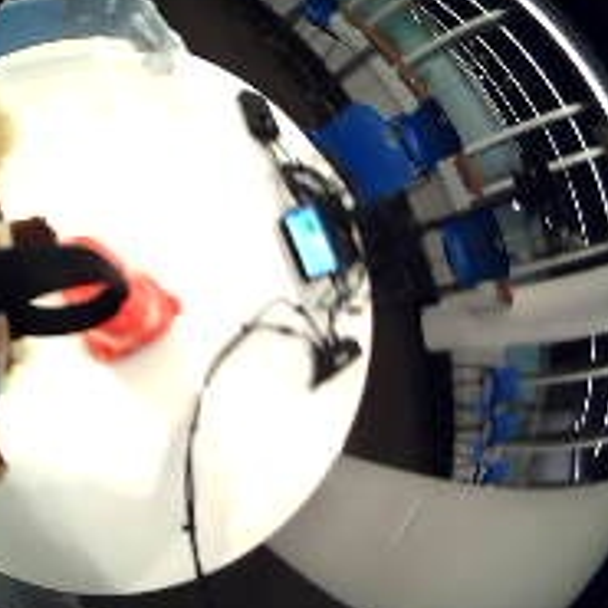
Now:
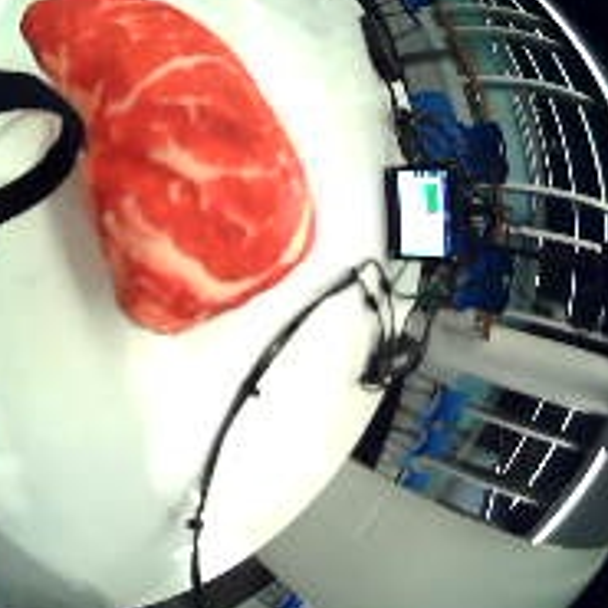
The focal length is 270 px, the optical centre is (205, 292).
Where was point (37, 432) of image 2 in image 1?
[80, 420]
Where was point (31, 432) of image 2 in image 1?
[77, 420]
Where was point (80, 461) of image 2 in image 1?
[101, 438]
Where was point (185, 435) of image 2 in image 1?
[159, 429]
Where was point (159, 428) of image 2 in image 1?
[142, 423]
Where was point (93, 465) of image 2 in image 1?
[108, 441]
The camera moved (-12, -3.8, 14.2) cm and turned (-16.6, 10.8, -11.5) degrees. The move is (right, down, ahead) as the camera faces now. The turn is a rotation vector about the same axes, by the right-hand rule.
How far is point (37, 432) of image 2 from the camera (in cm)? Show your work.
In image 1: (80, 420)
Lens distortion: too large to triangulate
Depth ≈ 10.6 cm
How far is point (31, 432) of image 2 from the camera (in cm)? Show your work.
In image 1: (77, 420)
Lens distortion: too large to triangulate
Depth ≈ 10.4 cm
